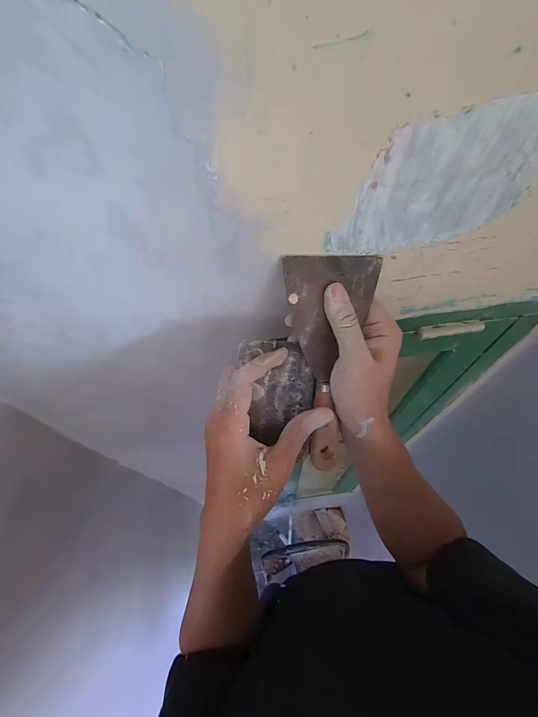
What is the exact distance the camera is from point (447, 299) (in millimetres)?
325

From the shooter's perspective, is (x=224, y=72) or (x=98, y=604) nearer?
(x=224, y=72)

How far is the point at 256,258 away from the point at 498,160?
177mm

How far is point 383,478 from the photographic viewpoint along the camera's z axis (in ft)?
1.131

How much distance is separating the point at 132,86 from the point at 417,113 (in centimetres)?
15.3

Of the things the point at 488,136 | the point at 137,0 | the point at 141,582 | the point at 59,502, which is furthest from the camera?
the point at 141,582

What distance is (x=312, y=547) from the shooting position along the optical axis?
1.332 metres

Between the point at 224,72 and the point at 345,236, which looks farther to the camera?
the point at 345,236

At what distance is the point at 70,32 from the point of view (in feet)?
0.420

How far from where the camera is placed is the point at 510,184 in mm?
222

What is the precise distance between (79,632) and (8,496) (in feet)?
0.834

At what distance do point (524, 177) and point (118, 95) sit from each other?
26.4 centimetres

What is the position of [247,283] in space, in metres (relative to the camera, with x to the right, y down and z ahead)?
(-0.019, -0.066, 0.268)

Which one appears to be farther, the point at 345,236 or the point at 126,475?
the point at 126,475

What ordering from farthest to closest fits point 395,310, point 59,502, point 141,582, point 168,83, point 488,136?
point 141,582 → point 59,502 → point 395,310 → point 488,136 → point 168,83

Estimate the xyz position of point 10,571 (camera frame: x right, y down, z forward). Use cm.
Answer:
(-34.3, 28.2, 40.5)

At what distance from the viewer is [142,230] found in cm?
20.6

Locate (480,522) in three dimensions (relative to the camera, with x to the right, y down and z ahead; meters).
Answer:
(0.316, 0.245, 0.458)

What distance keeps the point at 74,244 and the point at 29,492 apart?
1.320ft

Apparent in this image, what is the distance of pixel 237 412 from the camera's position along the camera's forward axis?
24.1cm

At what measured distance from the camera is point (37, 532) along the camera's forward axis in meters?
0.441

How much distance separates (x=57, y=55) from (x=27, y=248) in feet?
0.384

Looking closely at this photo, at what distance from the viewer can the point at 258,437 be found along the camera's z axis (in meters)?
0.288
